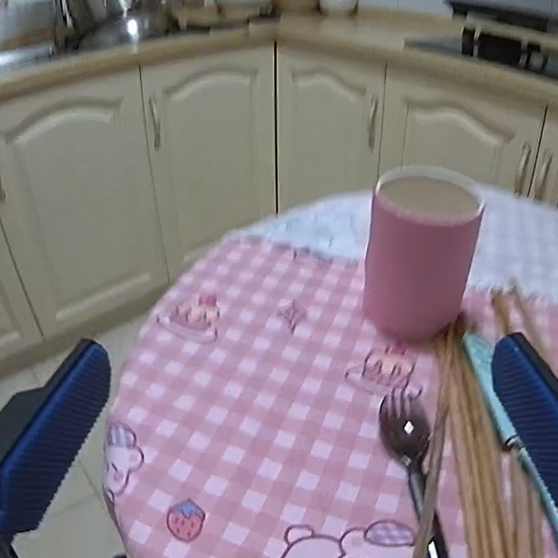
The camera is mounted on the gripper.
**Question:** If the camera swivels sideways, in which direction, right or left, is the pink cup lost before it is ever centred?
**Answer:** left

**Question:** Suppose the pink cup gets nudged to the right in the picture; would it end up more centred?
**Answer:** no

